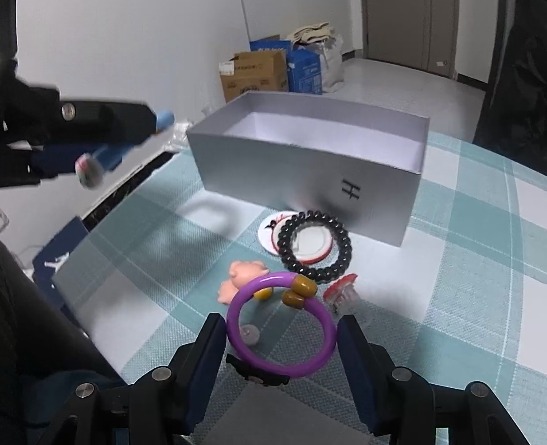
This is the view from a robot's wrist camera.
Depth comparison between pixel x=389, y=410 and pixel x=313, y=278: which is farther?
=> Pixel x=313, y=278
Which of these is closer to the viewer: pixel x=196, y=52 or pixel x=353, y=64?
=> Pixel x=196, y=52
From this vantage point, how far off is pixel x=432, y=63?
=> 175.6 cm
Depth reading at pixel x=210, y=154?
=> 21.3 cm
